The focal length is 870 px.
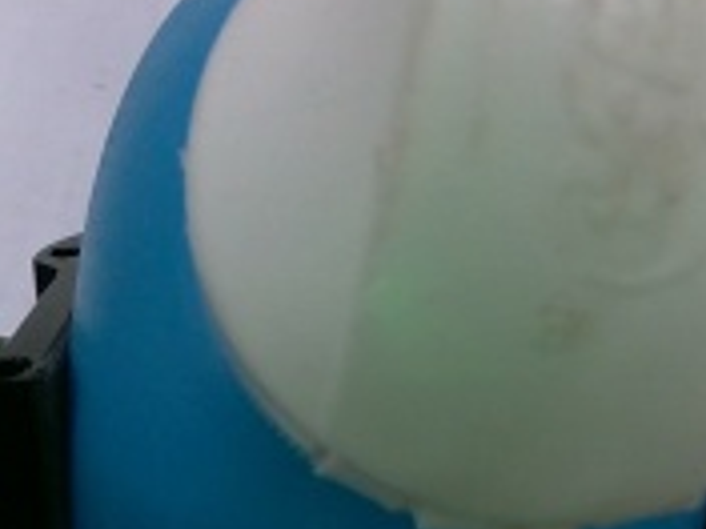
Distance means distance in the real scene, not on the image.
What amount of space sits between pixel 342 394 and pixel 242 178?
1.8 centimetres

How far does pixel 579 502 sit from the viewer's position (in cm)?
6.4

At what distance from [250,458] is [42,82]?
1.039ft

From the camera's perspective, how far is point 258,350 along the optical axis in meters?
0.06

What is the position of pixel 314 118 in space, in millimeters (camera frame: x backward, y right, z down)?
(-63, -3, -11)

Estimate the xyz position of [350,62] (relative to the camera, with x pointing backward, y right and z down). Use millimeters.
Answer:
(-63, 0, -14)

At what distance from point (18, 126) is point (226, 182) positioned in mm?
311

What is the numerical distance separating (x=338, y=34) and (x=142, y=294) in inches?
1.09

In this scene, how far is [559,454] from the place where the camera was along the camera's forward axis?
2.46 inches

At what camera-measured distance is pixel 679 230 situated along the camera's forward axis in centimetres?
6.0

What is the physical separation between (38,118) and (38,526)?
29.4 cm

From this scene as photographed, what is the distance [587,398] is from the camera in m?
0.06

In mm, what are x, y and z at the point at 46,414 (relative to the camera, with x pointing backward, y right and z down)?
(-80, -29, 14)

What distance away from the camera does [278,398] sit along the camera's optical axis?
0.208 ft

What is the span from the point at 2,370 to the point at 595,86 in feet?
0.19

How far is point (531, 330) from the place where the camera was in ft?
0.20

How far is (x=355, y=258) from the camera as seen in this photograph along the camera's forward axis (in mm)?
61

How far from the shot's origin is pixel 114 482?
0.249 feet
